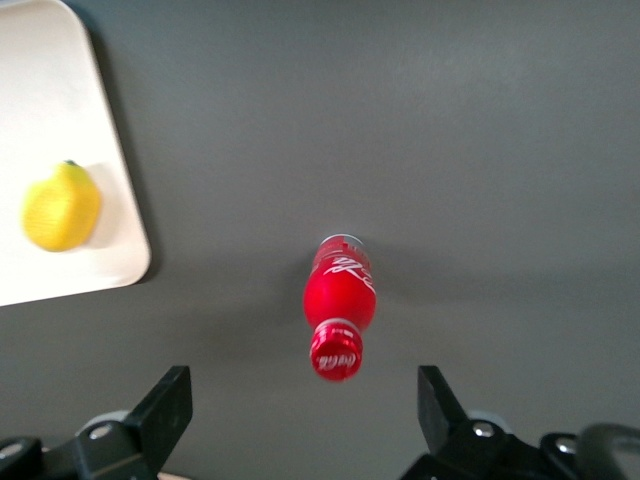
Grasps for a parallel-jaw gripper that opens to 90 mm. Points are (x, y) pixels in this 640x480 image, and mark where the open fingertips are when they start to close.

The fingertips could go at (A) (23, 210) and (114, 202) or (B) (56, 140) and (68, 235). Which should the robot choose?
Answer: A

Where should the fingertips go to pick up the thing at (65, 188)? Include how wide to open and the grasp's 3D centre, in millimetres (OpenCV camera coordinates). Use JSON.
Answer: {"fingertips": [[63, 155], [77, 252]], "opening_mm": 90, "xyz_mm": [-234, -32, 351]}

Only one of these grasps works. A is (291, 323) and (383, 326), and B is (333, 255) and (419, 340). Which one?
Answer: A

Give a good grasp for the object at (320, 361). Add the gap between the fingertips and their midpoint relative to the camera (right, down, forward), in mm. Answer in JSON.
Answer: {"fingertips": [[293, 319], [381, 318]], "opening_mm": 47, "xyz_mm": [7, 42, 206]}

